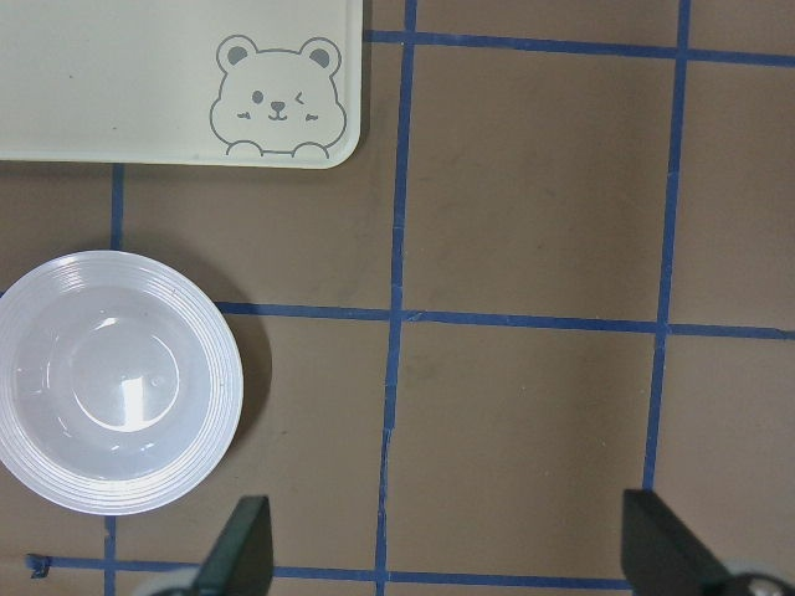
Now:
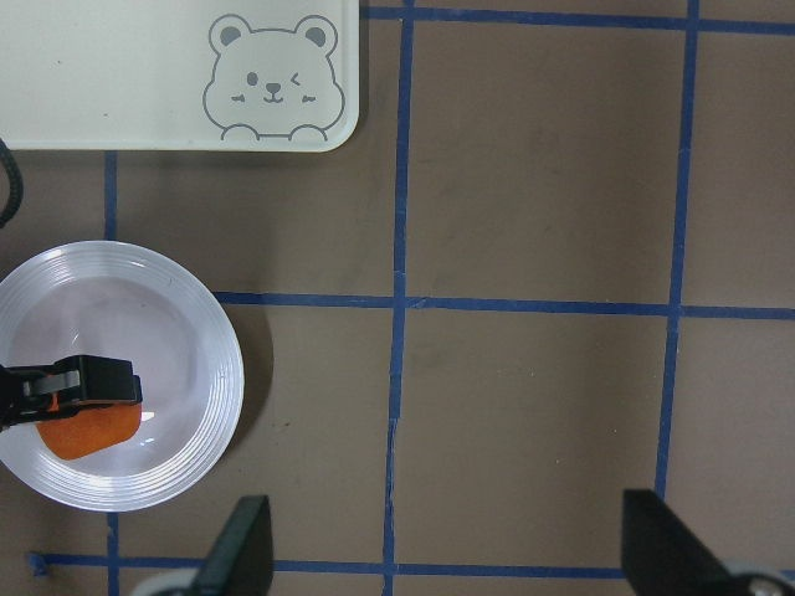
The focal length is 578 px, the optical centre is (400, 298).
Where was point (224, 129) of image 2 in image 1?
[229, 145]
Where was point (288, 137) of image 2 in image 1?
[291, 153]
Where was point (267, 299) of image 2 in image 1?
[267, 310]
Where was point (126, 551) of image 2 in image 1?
[123, 555]
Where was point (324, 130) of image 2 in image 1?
[326, 148]
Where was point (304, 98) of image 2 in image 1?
[308, 117]
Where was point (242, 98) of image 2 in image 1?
[248, 116]
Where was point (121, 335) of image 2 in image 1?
[123, 343]
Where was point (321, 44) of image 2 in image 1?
[325, 65]
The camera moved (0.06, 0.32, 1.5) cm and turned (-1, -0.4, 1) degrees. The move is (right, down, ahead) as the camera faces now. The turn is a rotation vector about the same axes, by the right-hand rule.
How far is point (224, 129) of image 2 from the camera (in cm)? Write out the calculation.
In image 1: (229, 145)
Lens distortion: small
Without the rotation = (229, 145) rotated by (1, 0.4, -1) degrees = (230, 137)
Disparity in y = 137 - 129 = 8 px, too small to triangulate
Depth: about 47.9 cm
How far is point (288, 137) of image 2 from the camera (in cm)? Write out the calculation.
In image 1: (291, 153)
Lens distortion: small
Without the rotation = (291, 153) rotated by (1, 0.4, -1) degrees = (292, 144)
Disparity in y = 144 - 137 = 7 px, too small to triangulate
Depth: about 48.0 cm
